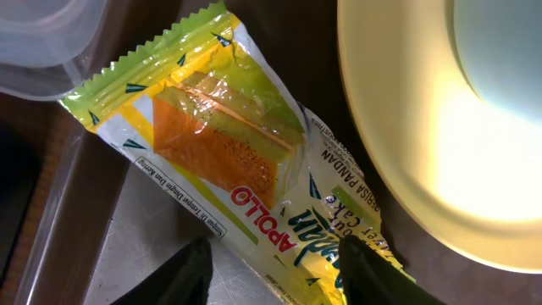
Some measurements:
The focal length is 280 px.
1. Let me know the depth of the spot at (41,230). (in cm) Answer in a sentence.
The depth of the spot at (41,230) is 9.2 cm.
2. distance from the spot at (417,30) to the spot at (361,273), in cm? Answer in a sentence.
The straight-line distance between the spot at (417,30) and the spot at (361,273) is 9.1 cm.
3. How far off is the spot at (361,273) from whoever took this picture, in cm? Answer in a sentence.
From where the picture was taken, the spot at (361,273) is about 6.8 cm away.
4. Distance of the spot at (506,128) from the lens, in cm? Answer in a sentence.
The depth at the spot at (506,128) is 11.7 cm.
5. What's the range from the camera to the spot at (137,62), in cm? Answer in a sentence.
From the lens, the spot at (137,62) is about 8.4 cm away.
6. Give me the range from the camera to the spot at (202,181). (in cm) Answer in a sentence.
From the lens, the spot at (202,181) is about 9.2 cm away.
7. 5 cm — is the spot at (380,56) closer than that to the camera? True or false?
False
